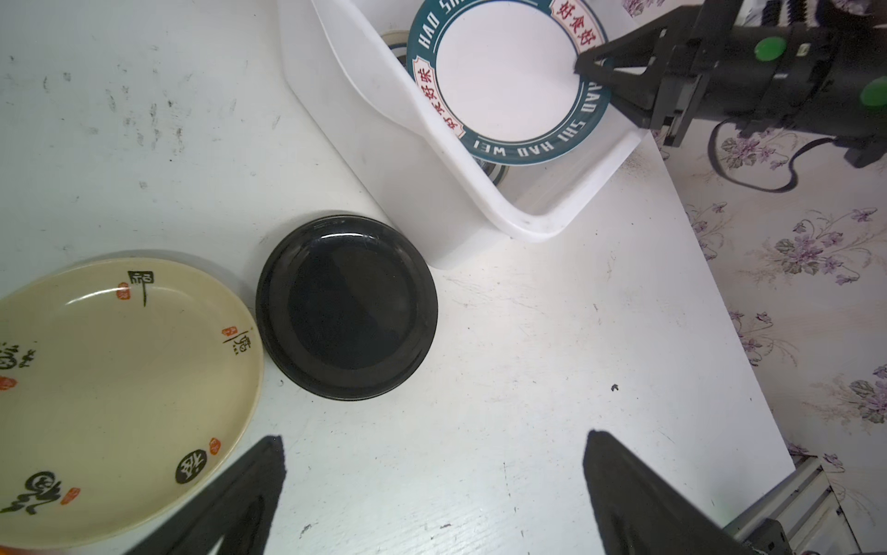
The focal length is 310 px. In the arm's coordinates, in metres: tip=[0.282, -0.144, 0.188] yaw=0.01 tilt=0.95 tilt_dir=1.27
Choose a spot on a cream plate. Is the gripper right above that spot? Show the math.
Cream plate: at (134, 361)
Spot straight below the gripper: (343, 435)
Offset right in the picture ≈ -0.141 m
Offset up in the picture ≈ 0.044 m
Picture right, in the arm's axes = (cos(yaw), sin(yaw)) = (cos(0.01), sin(0.01)) = (1.000, 0.010)
Picture up, in the arm's axes = (-sin(yaw), cos(yaw)) = (-0.010, 1.000)
Move = offset right · picture right + offset up · picture up = -0.141 · (1.000, 0.010) + 0.044 · (-0.010, 1.000) = (-0.141, 0.043) m
Target = tip + move = (0.282, -0.144) + (-0.141, 0.043) = (0.141, -0.101) m
Distance to move = √((-0.141)² + 0.043²) = 0.147 m
Lined up (within 0.02 m)? 0.147 ≥ 0.02, so no
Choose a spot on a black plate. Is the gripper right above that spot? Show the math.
Black plate: at (346, 295)
Spot straight below the gripper: (343, 435)
Offset right in the picture ≈ -0.010 m
Offset up in the picture ≈ 0.105 m
Picture right, in the arm's axes = (cos(yaw), sin(yaw)) = (cos(0.01), sin(0.01)) = (1.000, 0.010)
Picture up, in the arm's axes = (-sin(yaw), cos(yaw)) = (-0.010, 1.000)
Move = offset right · picture right + offset up · picture up = -0.010 · (1.000, 0.010) + 0.105 · (-0.010, 1.000) = (-0.011, 0.105) m
Target = tip + move = (0.282, -0.144) + (-0.011, 0.105) = (0.271, -0.039) m
Distance to move = √((-0.011)² + 0.105²) = 0.106 m
Lined up (within 0.02 m)? 0.106 ≥ 0.02, so no
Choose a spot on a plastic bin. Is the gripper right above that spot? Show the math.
Plastic bin: at (420, 174)
Spot straight below the gripper: (343, 435)
Offset right in the picture ≈ 0.026 m
Offset up in the picture ≈ 0.177 m
Picture right, in the arm's axes = (cos(yaw), sin(yaw)) = (cos(0.01), sin(0.01)) = (1.000, 0.010)
Picture up, in the arm's axes = (-sin(yaw), cos(yaw)) = (-0.010, 1.000)
Move = offset right · picture right + offset up · picture up = 0.026 · (1.000, 0.010) + 0.177 · (-0.010, 1.000) = (0.024, 0.177) m
Target = tip + move = (0.282, -0.144) + (0.024, 0.177) = (0.306, 0.033) m
Distance to move = √(0.024² + 0.177²) = 0.179 m
Lined up (within 0.02 m)? 0.179 ≥ 0.02, so no
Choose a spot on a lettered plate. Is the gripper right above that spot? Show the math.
Lettered plate: at (491, 52)
Spot straight below the gripper: (343, 435)
Offset right in the picture ≈ 0.080 m
Offset up in the picture ≈ 0.300 m
Picture right, in the arm's axes = (cos(yaw), sin(yaw)) = (cos(0.01), sin(0.01)) = (1.000, 0.010)
Picture up, in the arm's axes = (-sin(yaw), cos(yaw)) = (-0.010, 1.000)
Move = offset right · picture right + offset up · picture up = 0.080 · (1.000, 0.010) + 0.300 · (-0.010, 1.000) = (0.077, 0.301) m
Target = tip + move = (0.282, -0.144) + (0.077, 0.301) = (0.359, 0.157) m
Distance to move = √(0.077² + 0.301²) = 0.311 m
Lined up (within 0.02 m)? 0.311 ≥ 0.02, so no
